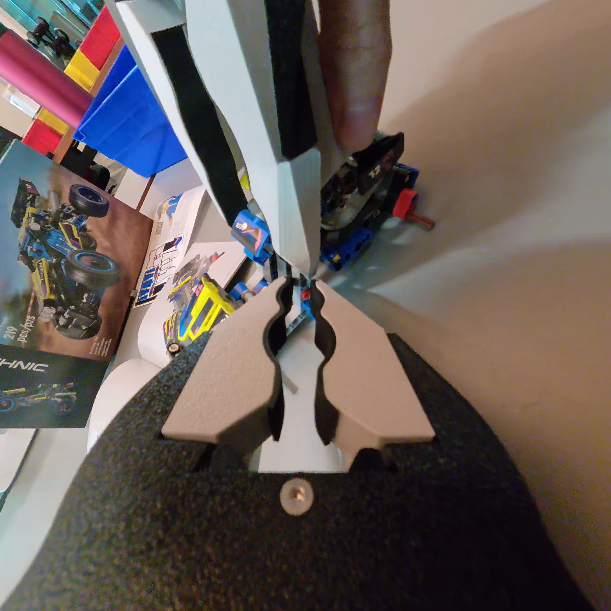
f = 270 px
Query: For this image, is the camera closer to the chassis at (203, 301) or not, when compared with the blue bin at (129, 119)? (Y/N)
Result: Y
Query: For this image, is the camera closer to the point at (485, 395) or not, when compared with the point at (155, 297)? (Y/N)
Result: Y
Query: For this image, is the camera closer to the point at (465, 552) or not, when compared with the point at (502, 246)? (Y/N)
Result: Y
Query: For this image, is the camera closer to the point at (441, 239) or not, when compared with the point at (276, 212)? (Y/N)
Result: N
